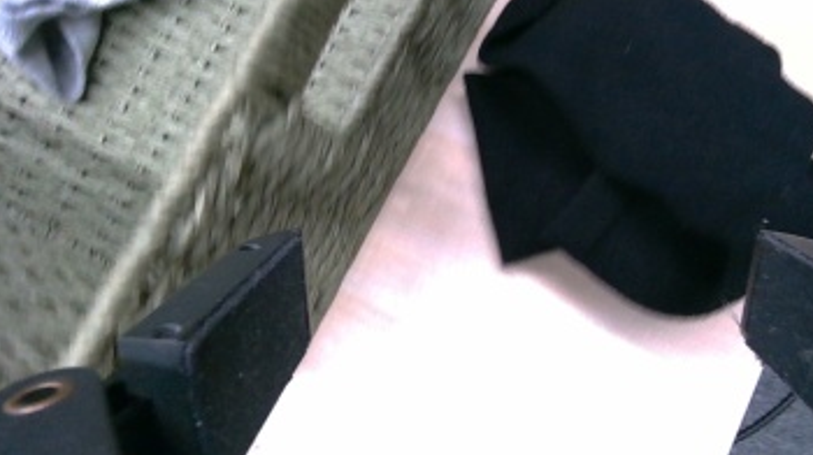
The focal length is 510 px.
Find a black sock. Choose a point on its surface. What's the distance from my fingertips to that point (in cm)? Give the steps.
Where the fingertips would meet: at (519, 259), depth ≈ 11.2 cm
Black sock: at (651, 140), depth ≈ 19.6 cm
Ahead = object depth - fingertip depth = 19.6 - 11.2 = 8.4 cm
Right of the fingertips ≈ 5.8 cm
Down from the fingertips ≈ -4.0 cm
Distance = sqrt(ahead^2 + right^2 + down^2) = sqrt(8.4^2 + 5.8^2 + (-4.0)^2) = 11.0 cm
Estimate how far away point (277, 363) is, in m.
0.083
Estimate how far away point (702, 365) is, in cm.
19.9
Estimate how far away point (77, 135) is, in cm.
23.7
